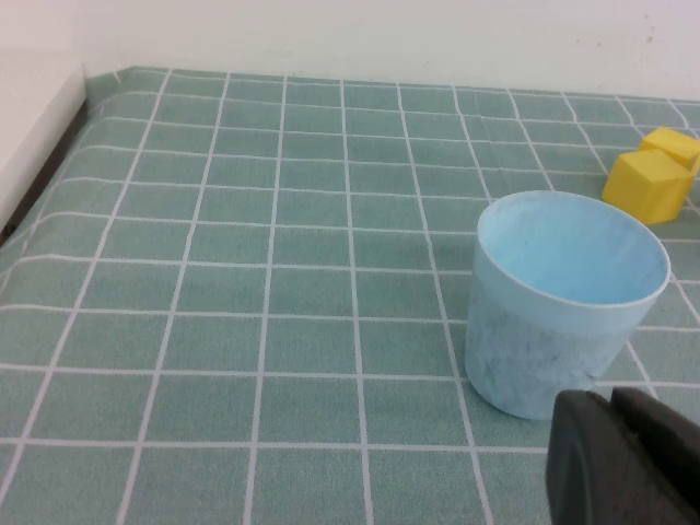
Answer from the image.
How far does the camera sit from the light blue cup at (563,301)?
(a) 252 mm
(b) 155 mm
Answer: a
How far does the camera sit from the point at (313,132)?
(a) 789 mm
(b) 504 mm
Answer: b
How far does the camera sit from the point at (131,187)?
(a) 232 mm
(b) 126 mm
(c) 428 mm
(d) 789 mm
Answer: c
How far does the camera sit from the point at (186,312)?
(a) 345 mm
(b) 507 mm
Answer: a
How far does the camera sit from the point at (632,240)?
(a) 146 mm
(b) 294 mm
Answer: b
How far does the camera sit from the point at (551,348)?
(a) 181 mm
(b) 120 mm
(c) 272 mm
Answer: c
